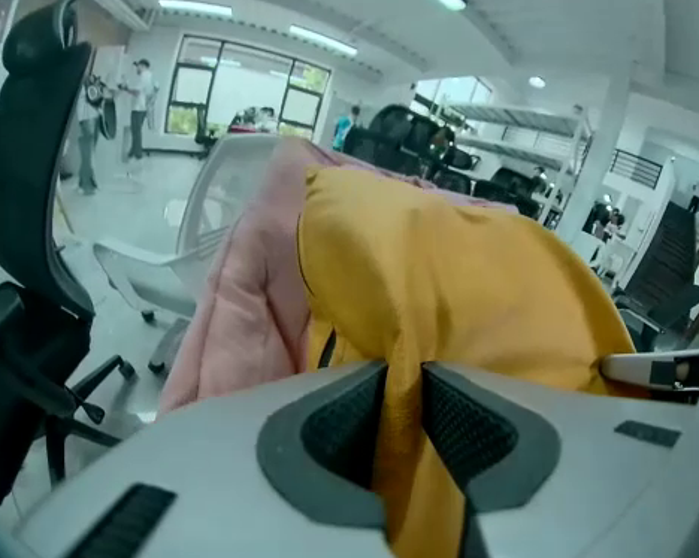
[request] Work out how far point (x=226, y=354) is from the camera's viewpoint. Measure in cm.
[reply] 27.6 centimeters
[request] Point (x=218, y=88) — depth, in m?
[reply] 3.512 meters
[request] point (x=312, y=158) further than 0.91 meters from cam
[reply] no
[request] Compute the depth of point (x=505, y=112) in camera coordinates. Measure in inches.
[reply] 67.3 inches
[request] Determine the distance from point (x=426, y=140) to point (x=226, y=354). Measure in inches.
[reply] 39.6 inches
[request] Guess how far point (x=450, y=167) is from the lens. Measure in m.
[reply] 1.422 meters
